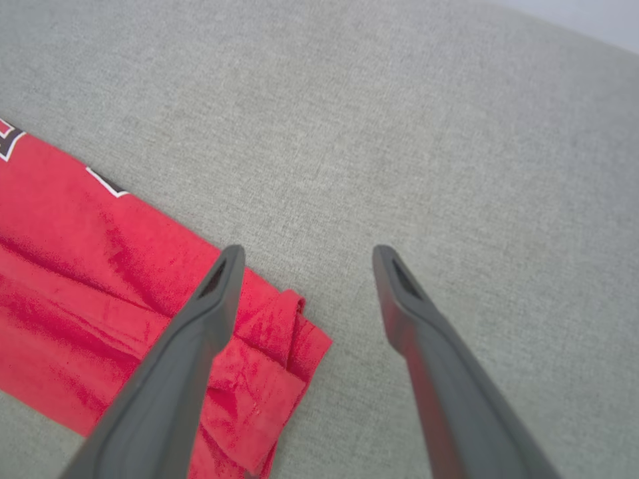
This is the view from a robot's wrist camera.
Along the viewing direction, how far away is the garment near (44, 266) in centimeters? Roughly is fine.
18 cm
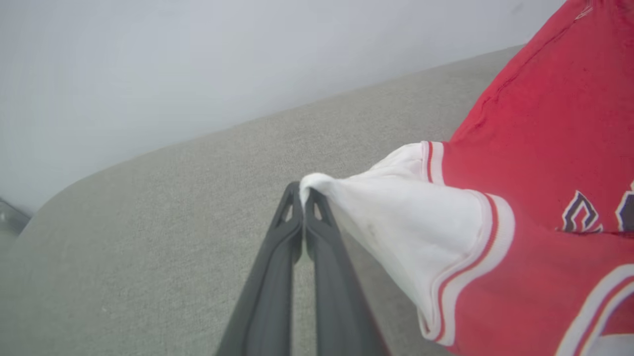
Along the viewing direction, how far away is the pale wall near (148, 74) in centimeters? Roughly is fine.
47 cm
